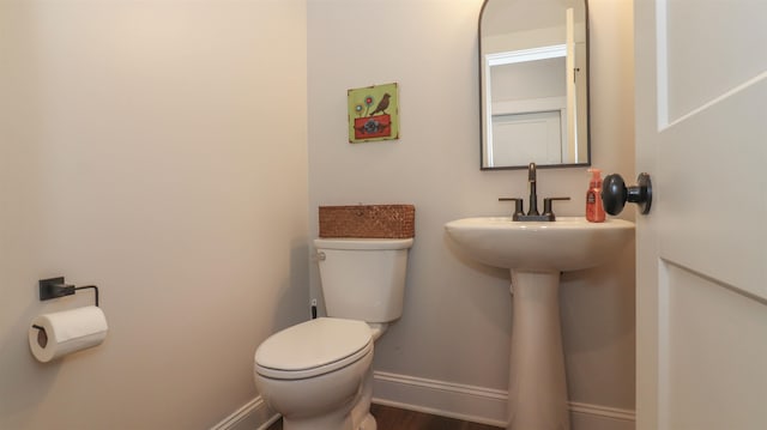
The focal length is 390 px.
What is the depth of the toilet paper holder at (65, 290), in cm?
92.5
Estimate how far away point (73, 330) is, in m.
0.872
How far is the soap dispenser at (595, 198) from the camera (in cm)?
132.6
